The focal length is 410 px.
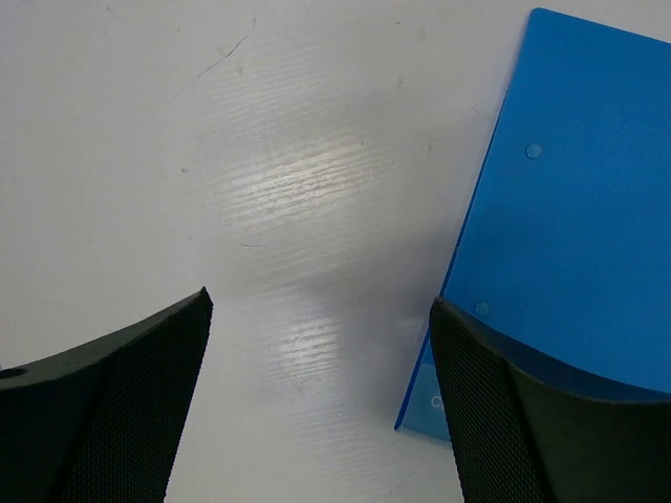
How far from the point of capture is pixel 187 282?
24.2 centimetres

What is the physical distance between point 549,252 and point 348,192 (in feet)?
0.372

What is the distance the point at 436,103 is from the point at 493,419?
182mm

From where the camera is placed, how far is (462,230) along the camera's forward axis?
224mm

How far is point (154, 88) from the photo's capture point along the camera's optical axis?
0.768 ft

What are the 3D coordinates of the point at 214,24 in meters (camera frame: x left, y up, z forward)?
(0.067, 0.129, 0.229)

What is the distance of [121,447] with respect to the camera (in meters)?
0.090

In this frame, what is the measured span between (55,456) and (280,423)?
7.47 inches

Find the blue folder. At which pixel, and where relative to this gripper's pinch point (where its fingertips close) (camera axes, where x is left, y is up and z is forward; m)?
(566, 232), offset (-0.130, 0.029, 0.068)

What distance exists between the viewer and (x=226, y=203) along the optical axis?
0.237 meters

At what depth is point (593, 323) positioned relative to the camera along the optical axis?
8.63 inches

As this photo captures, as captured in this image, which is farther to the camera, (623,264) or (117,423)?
(623,264)

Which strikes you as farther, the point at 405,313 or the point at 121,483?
the point at 405,313

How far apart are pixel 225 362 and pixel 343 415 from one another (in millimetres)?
77

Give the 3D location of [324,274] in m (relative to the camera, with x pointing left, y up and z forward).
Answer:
(0.005, -0.011, 0.236)

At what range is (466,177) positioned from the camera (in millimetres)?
226

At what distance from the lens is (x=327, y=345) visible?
0.786ft

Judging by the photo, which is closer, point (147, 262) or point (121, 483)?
point (121, 483)
